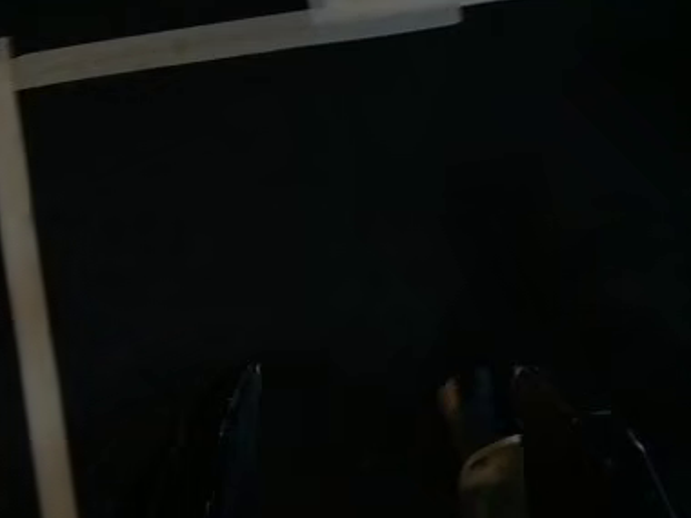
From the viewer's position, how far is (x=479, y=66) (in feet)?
1.827

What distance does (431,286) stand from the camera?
1.819 feet

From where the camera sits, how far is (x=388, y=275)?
55.6cm

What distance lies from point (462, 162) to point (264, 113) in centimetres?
15.3

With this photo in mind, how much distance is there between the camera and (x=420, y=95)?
55.8cm

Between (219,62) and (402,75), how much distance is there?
138 millimetres

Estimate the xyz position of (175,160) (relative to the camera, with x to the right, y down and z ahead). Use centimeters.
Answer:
(-12.9, -7.4, 56.2)

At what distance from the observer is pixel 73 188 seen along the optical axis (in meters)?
0.565

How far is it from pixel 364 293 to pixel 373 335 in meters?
0.032

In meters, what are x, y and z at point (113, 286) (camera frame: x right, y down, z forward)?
(-0.177, 0.021, 0.560)

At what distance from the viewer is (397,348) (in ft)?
1.817

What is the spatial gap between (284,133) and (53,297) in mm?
218

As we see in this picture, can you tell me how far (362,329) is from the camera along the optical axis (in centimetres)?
55.5

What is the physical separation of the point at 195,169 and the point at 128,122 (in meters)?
0.063

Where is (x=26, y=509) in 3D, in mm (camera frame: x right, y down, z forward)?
(-247, 194, 553)

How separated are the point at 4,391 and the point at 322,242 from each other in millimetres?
274

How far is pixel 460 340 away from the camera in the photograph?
552 mm

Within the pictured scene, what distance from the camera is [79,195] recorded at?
0.564m
